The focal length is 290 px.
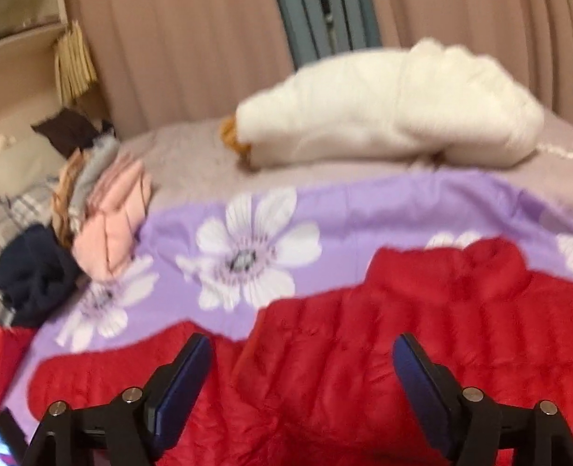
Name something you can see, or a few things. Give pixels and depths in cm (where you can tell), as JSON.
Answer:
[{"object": "curtains", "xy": [190, 33], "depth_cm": 97.6}, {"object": "jacket", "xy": [445, 360]}, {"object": "white plush toy", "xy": [399, 113], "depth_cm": 36.7}]

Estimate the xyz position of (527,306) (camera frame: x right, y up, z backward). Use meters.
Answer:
(0.236, -0.066, -0.201)

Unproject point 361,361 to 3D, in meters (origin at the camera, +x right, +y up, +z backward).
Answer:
(0.064, -0.109, -0.222)

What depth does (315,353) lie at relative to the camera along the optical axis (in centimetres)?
23.9

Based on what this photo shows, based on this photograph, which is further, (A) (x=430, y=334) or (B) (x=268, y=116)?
(B) (x=268, y=116)

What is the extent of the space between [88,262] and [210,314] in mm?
327

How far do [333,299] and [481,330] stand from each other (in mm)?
151

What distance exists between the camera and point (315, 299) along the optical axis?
0.289m

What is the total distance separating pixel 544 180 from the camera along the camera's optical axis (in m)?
0.291

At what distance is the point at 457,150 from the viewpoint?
36.3cm

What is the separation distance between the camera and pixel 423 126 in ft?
1.165

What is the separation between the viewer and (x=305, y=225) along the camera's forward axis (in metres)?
0.420

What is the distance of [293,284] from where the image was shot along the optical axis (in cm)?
36.4

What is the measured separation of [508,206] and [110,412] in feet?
1.436

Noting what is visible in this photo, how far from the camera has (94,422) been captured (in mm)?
59

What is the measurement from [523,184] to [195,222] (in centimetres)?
53.0

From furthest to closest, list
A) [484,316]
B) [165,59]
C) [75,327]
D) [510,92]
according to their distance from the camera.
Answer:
[165,59]
[75,327]
[510,92]
[484,316]

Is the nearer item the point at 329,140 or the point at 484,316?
the point at 484,316
